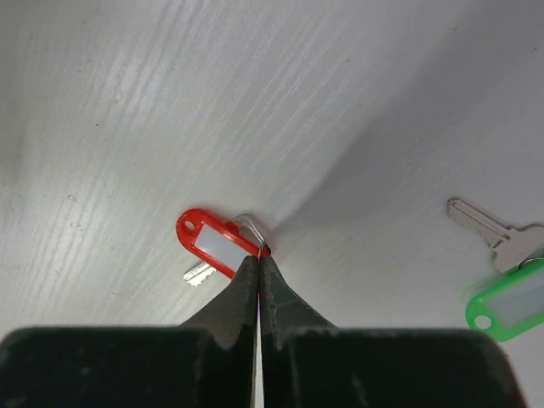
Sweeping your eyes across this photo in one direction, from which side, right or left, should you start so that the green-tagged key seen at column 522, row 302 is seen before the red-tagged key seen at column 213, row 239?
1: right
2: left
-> 1
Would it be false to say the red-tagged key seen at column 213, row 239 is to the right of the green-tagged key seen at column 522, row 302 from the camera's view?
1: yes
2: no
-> 1
